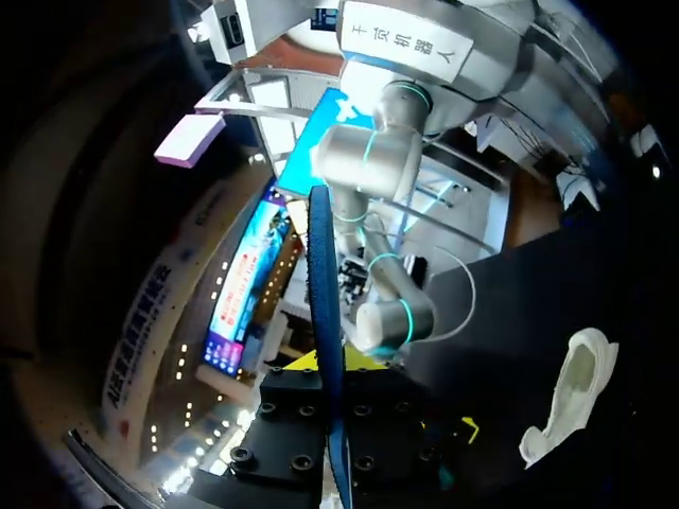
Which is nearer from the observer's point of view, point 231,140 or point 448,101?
point 448,101

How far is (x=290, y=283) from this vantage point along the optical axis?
673.9 cm

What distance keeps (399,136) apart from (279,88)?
3.001 metres

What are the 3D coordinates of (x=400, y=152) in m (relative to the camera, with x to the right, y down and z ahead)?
(0.105, -0.181, 0.338)

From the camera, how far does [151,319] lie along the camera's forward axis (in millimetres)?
3997

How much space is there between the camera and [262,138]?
3.263 m

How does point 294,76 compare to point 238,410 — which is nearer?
point 294,76

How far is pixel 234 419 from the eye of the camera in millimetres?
5545

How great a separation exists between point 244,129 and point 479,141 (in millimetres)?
4607

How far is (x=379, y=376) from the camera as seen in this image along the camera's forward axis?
0.260ft

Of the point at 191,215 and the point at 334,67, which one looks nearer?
the point at 334,67

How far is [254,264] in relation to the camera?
6331 millimetres

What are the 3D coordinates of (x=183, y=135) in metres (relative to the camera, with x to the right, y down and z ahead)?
(-1.622, -1.305, 1.665)

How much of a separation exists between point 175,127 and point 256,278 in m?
5.135

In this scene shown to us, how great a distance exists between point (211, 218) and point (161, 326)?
3082 mm

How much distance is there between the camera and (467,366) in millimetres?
520

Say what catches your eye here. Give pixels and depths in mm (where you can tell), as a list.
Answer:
- sneaker [573, 393]
- insole [324, 319]: 75 mm

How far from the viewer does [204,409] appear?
17.729 ft
